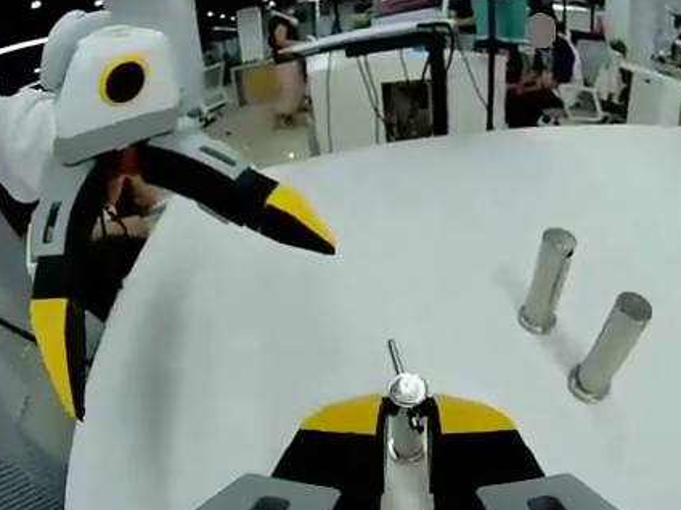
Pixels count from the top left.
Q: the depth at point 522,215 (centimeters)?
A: I'd say 28.2 cm.
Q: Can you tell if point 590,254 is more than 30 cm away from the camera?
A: No
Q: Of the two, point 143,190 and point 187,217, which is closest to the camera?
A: Pretty sure it's point 187,217.
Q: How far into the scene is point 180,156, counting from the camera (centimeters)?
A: Around 17.7 cm.
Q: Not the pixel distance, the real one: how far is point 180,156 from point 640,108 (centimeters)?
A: Looks like 360.7 cm.
